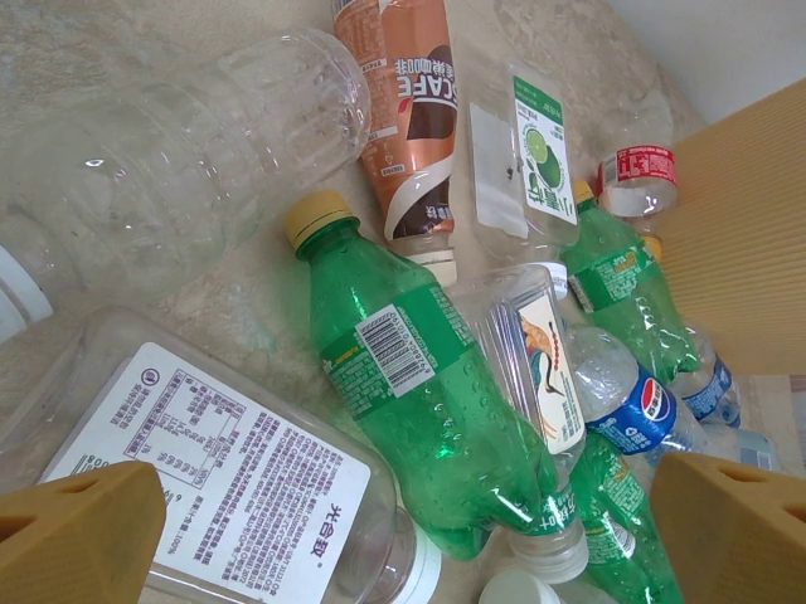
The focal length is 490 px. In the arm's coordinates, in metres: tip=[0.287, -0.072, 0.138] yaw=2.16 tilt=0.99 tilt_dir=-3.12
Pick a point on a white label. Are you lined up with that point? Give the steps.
White label: at (215, 454)
Where the gripper would land if lowered vertically: (234, 470)
Error right in the image ≈ -0.007 m
Error up in the image ≈ 0.004 m
Image right, in the arm's axes = (cos(yaw), sin(yaw)) = (cos(2.16), sin(2.16)) = (-0.556, 0.831)
Image up, in the arm's axes = (-sin(yaw), cos(yaw)) = (-0.831, -0.556)
Move = error right * image right + error up * image up = -0.007 * (-0.556, 0.831) + 0.004 * (-0.831, -0.556) = (0.001, -0.008) m
Goal = tip + move = (0.287, -0.072) + (0.001, -0.008) = (0.288, -0.080) m
Distance to move = sqrt(0.001^2 + (-0.008)^2) = 0.008 m
Lined up (within 0.02 m)? 0.008 < 0.02, so yes
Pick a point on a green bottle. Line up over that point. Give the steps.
Green bottle: at (416, 391)
Where the gripper would land if lowered vertically: (234, 470)
Error right in the image ≈ 0.057 m
Error up in the image ≈ 0.028 m
Image right, in the arm's axes = (cos(yaw), sin(yaw)) = (cos(2.16), sin(2.16)) = (-0.556, 0.831)
Image up, in the arm's axes = (-sin(yaw), cos(yaw)) = (-0.831, -0.556)
Move = error right * image right + error up * image up = 0.057 * (-0.556, 0.831) + 0.028 * (-0.831, -0.556) = (-0.055, 0.032) m
Goal = tip + move = (0.287, -0.072) + (-0.055, 0.032) = (0.232, -0.040) m
Distance to move = sqrt((-0.055)^2 + 0.032^2) = 0.064 m
Lined up before the move (within 0.02 m)? 0.064 >= 0.02, so no
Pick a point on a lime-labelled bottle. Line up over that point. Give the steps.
Lime-labelled bottle: at (535, 151)
Where the gripper would land if lowered vertically: (234, 470)
Error right in the image ≈ 0.171 m
Error up in the image ≈ 0.191 m
Image right, in the arm's axes = (cos(yaw), sin(yaw)) = (cos(2.16), sin(2.16)) = (-0.556, 0.831)
Image up, in the arm's axes = (-sin(yaw), cos(yaw)) = (-0.831, -0.556)
Move = error right * image right + error up * image up = 0.171 * (-0.556, 0.831) + 0.191 * (-0.831, -0.556) = (-0.254, 0.036) m
Goal = tip + move = (0.287, -0.072) + (-0.254, 0.036) = (0.033, -0.036) m
Distance to move = sqrt((-0.254)^2 + 0.036^2) = 0.257 m
Lined up before the move (within 0.02 m)? 0.257 >= 0.02, so no
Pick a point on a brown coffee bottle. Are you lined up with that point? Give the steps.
Brown coffee bottle: at (409, 113)
Where the gripper would land if lowered vertically: (234, 470)
Error right in the image ≈ 0.060 m
Error up in the image ≈ 0.158 m
Image right, in the arm's axes = (cos(yaw), sin(yaw)) = (cos(2.16), sin(2.16)) = (-0.556, 0.831)
Image up, in the arm's axes = (-sin(yaw), cos(yaw)) = (-0.831, -0.556)
Move = error right * image right + error up * image up = 0.060 * (-0.556, 0.831) + 0.158 * (-0.831, -0.556) = (-0.165, -0.038) m
Goal = tip + move = (0.287, -0.072) + (-0.165, -0.038) = (0.122, -0.110) m
Distance to move = sqrt((-0.165)^2 + (-0.038)^2) = 0.169 m
Lined up (within 0.02 m)? 0.169 >= 0.02, so no
